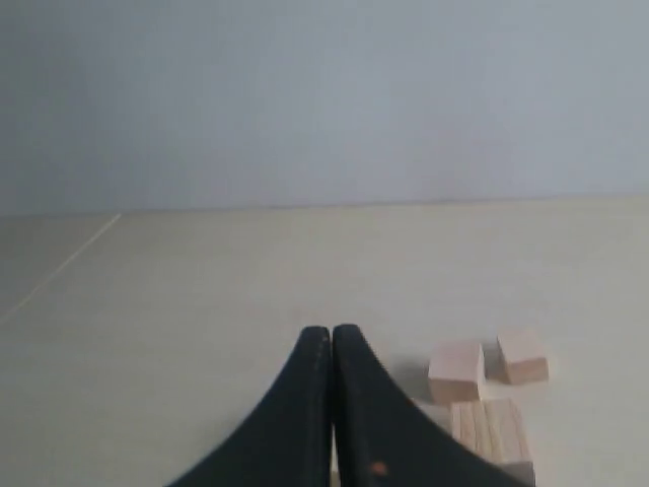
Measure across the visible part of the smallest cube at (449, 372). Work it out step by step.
Physical size ≈ 5.6 cm
Endpoints: (427, 375), (484, 370)
Apparent size = √((484 - 427)² + (375 - 370)²) = 57 px
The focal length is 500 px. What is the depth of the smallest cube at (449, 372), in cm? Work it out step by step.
Distance = focal length × physical size / apparent size = 500 × 5.6 / 57 = 49.1 cm
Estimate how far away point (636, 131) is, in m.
0.668
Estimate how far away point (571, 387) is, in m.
0.508
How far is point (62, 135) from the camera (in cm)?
105.8
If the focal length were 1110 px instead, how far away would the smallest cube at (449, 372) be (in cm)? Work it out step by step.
Distance = focal length × physical size / apparent size = 1110 × 5.6 / 57 = 109.1 cm
